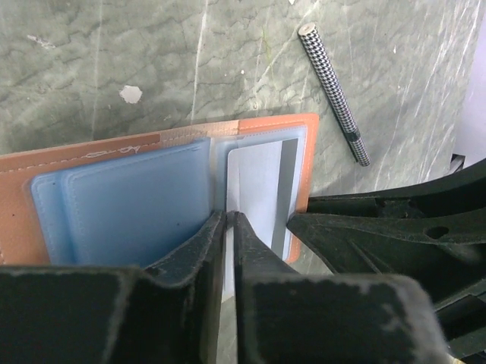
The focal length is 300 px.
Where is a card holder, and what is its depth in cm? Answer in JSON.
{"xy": [122, 211], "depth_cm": 10.9}
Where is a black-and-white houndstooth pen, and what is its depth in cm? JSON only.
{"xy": [307, 32], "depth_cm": 15.2}
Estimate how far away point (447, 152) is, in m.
0.444
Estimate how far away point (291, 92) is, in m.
0.167
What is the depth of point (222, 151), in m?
0.140
